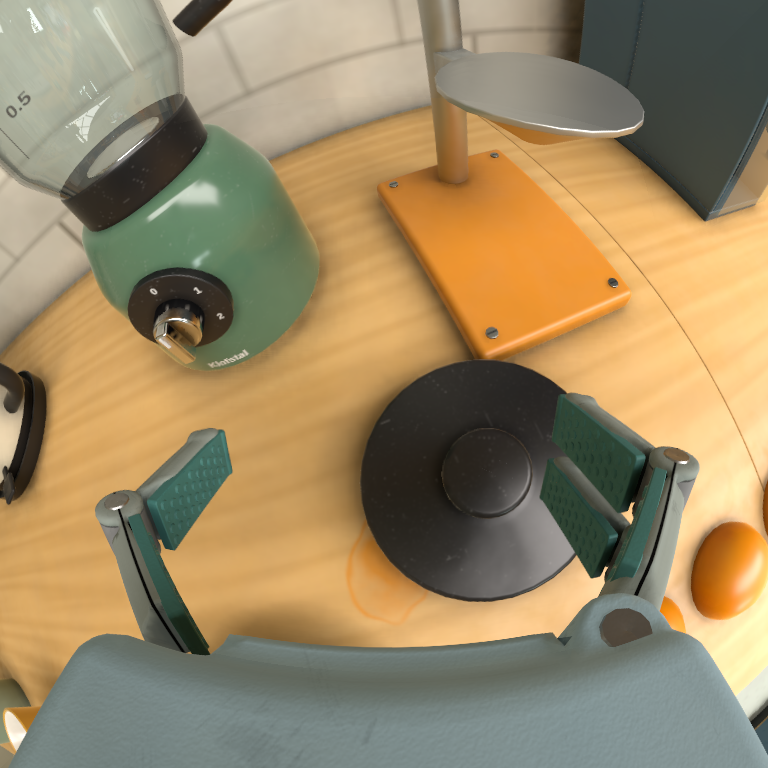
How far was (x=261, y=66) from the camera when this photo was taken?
285 mm

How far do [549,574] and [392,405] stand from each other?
13.8cm

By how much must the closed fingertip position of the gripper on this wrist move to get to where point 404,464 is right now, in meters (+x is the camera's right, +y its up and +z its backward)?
(0.010, -0.022, -0.080)

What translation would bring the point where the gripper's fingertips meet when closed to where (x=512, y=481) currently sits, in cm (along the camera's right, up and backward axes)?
(6.6, -2.7, -5.3)

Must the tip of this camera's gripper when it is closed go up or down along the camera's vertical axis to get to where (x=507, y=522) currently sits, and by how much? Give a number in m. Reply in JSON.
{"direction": "down", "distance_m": 0.052}

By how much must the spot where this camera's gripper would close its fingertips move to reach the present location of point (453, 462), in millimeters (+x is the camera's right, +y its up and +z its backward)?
(35, -17, -62)

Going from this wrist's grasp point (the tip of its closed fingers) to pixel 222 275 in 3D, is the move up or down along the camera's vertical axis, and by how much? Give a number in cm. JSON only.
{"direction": "up", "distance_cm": 9.1}

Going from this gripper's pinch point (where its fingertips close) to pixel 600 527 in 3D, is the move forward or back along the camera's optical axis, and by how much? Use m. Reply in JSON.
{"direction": "back", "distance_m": 0.040}

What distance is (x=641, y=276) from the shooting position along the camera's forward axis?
0.827 feet

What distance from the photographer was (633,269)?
0.256m

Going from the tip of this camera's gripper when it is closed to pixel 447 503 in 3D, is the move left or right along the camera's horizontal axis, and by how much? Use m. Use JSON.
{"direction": "right", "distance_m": 0.033}

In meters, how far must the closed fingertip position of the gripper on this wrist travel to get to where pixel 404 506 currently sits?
0.084

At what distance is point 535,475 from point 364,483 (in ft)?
0.324

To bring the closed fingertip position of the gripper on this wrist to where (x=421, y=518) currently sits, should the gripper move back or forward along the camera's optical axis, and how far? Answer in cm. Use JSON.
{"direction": "forward", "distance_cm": 6.6}

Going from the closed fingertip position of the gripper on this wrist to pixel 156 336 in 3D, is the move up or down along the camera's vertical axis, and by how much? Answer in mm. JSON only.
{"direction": "up", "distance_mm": 52}

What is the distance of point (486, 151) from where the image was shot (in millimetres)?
311

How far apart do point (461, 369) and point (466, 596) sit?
0.135 metres

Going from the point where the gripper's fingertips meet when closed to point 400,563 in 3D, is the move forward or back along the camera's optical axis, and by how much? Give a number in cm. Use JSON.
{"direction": "forward", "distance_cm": 5.9}

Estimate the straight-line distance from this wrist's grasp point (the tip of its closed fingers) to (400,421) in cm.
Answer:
9.1

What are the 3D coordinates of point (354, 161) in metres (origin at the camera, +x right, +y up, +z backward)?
(-0.034, 0.255, -0.365)
